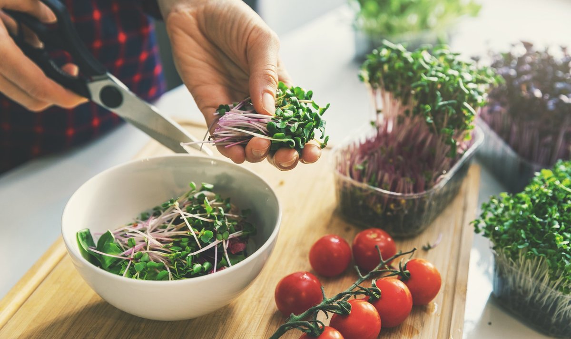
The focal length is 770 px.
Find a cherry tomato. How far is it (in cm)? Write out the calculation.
Location: (393, 302)
Opposite edges: (391, 276), (394, 326)
Size in the image = √((394 − 391)² + (326 − 276)²) = 50 px
Real size ≈ 3.5 cm
Distance = focal length × real size / size in the image = 770 × 3.5 / 50 = 53.9 cm
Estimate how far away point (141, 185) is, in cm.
60.3
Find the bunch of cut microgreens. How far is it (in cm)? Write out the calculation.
Location: (174, 239)
Opposite edges: (83, 256), (250, 223)
Size in the image = √((250 − 83)² + (256 − 223)²) = 170 px
Real size ≈ 12.0 cm
Distance = focal length × real size / size in the image = 770 × 12.0 / 170 = 54.4 cm
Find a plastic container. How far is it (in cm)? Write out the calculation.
Location: (395, 203)
Opposite edges: (338, 202), (459, 188)
Size in the image = √((459 − 338)² + (202 − 188)²) = 122 px
Real size ≈ 10.0 cm
Distance = focal length × real size / size in the image = 770 × 10.0 / 122 = 63.1 cm
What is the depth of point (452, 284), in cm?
59.0
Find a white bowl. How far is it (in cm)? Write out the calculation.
Location: (149, 192)
Opposite edges: (62, 232), (277, 232)
Size in the image = 277 − 62 = 215 px
Real size ≈ 16.0 cm
Distance = focal length × real size / size in the image = 770 × 16.0 / 215 = 57.3 cm
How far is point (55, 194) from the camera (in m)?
0.70
